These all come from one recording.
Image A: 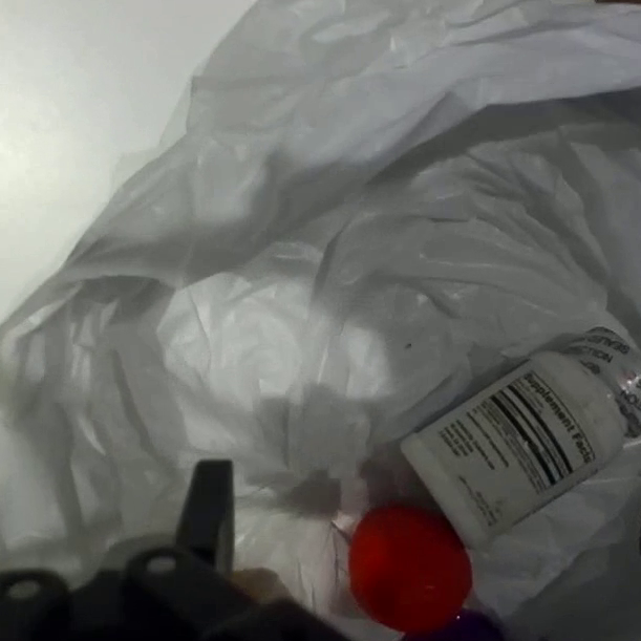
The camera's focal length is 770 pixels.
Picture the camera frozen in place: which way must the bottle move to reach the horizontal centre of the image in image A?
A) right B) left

B)

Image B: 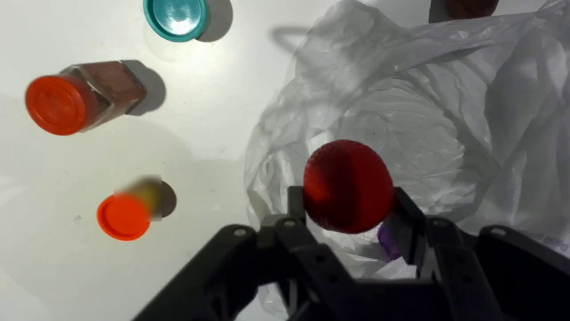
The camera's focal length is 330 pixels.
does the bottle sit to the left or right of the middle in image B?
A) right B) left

B)

